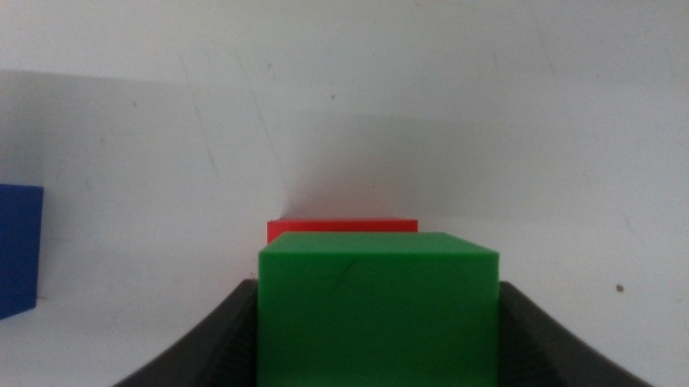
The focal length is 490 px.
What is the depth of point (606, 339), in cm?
21.0
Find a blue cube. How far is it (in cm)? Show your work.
Location: (18, 249)
Opposite edges: (22, 185), (22, 312)
Size in pixels = 312 - 185 = 127 px
Real size ≈ 4.9 cm
Distance = focal length × real size / size in pixels = 490 × 4.9 / 127 = 18.9 cm
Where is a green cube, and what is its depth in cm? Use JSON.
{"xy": [377, 310], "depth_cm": 10.6}
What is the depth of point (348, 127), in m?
0.208
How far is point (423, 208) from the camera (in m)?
0.208
